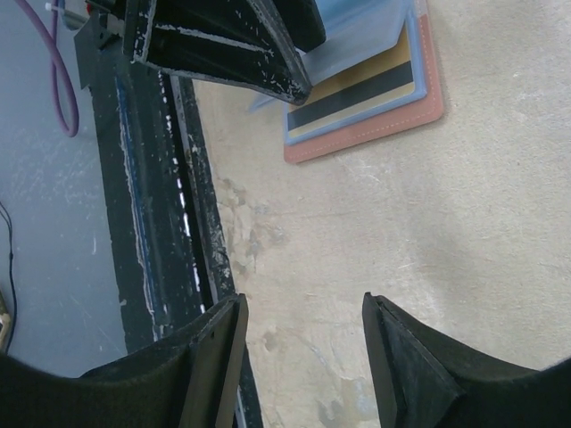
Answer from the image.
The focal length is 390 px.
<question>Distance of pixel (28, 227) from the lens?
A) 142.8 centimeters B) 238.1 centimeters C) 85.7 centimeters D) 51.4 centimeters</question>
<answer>D) 51.4 centimeters</answer>
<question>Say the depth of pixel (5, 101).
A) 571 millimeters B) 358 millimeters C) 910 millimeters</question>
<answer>A) 571 millimeters</answer>
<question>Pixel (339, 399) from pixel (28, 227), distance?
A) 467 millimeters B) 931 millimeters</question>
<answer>A) 467 millimeters</answer>
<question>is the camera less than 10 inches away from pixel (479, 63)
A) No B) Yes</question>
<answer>B) Yes</answer>
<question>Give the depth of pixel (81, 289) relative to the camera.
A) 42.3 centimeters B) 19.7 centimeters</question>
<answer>A) 42.3 centimeters</answer>
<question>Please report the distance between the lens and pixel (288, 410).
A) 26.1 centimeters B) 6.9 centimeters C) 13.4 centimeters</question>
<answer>A) 26.1 centimeters</answer>
